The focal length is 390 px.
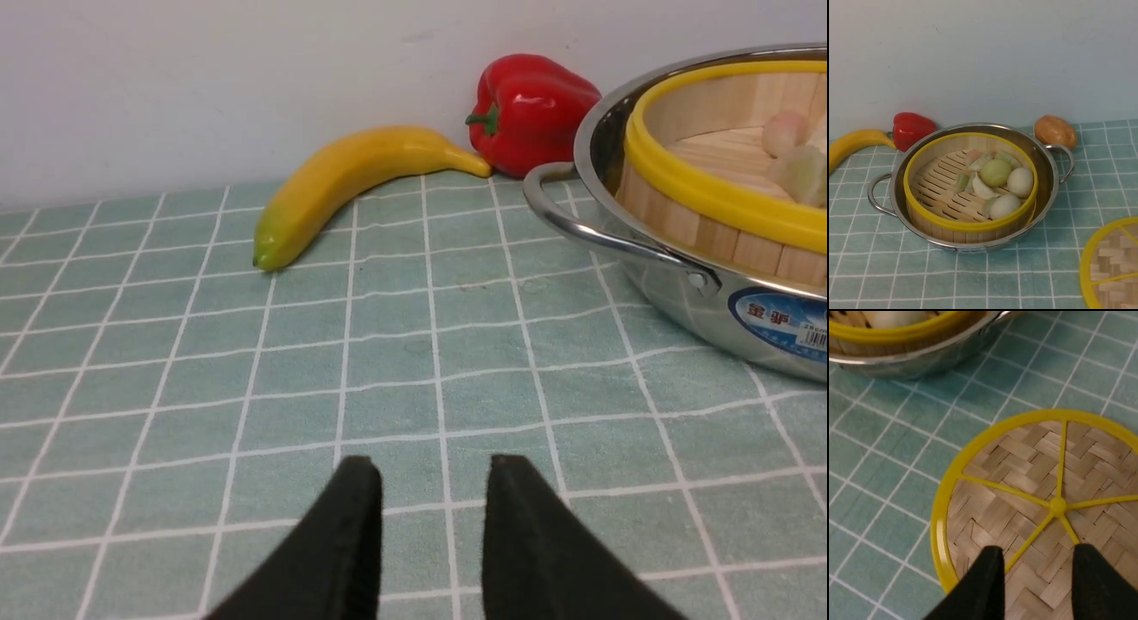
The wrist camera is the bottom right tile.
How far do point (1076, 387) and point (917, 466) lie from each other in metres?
0.16

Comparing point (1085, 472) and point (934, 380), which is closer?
point (1085, 472)

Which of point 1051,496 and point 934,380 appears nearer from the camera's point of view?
point 1051,496

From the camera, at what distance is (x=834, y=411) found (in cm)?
35.9

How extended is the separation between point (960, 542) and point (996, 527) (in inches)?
1.16

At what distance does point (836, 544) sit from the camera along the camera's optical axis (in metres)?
0.32

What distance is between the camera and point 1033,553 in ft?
0.93

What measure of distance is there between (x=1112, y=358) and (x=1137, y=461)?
0.11 m

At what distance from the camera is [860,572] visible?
1.013 ft

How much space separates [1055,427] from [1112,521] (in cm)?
9.0

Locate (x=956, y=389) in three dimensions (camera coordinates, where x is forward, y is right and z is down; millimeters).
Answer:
(355, -24, -69)

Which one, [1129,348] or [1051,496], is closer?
[1051,496]

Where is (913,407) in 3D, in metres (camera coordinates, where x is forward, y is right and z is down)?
(0.353, -0.062, -0.052)

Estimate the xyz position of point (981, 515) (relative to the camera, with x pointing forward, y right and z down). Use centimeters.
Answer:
(29.8, -0.1, 3.9)

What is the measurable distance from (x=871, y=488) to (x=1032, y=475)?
13.4cm

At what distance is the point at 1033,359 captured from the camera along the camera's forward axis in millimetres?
359

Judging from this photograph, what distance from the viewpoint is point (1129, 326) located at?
36.4 centimetres

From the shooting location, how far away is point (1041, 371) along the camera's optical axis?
354mm

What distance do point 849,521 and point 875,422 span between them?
88 mm

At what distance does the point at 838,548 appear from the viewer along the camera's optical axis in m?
0.32

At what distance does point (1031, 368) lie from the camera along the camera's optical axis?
35.6 centimetres
